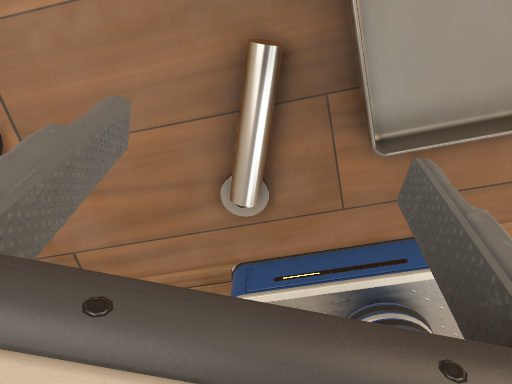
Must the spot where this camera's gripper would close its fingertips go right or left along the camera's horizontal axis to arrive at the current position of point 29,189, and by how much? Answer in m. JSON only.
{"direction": "left", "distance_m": 0.066}

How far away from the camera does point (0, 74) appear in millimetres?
305

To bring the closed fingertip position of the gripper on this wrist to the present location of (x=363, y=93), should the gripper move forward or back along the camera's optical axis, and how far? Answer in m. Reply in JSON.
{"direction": "forward", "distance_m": 0.068}

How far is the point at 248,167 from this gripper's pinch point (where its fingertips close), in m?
0.096

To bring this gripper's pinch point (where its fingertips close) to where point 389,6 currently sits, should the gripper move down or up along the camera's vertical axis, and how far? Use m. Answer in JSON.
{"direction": "up", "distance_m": 0.093}

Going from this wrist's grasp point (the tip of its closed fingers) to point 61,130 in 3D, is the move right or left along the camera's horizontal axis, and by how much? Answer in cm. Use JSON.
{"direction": "left", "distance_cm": 7.3}

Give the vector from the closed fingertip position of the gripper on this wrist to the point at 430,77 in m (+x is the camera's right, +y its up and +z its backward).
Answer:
(0.106, 0.055, -0.080)

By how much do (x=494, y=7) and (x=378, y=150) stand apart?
4.17 inches

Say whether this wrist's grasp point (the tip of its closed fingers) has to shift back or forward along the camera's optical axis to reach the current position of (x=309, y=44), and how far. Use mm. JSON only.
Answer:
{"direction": "forward", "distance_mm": 80}

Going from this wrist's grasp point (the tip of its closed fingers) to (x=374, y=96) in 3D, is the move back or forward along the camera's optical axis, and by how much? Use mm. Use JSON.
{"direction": "forward", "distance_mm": 89}

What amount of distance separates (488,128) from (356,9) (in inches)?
4.52

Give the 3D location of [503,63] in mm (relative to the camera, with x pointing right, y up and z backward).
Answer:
(154, 80, -280)

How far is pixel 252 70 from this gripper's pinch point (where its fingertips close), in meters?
0.089

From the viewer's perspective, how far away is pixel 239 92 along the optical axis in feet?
0.996

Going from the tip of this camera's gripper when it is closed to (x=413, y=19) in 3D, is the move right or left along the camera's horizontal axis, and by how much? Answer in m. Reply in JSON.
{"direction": "right", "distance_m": 0.090}

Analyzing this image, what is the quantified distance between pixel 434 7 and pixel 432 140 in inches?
3.15

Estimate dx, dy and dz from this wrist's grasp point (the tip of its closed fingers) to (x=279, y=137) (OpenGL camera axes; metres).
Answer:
(0.011, 0.020, -0.109)

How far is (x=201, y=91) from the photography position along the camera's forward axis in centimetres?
30.4

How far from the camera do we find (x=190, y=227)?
1.160ft

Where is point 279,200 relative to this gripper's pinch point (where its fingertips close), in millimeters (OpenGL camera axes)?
(12, -25, -132)
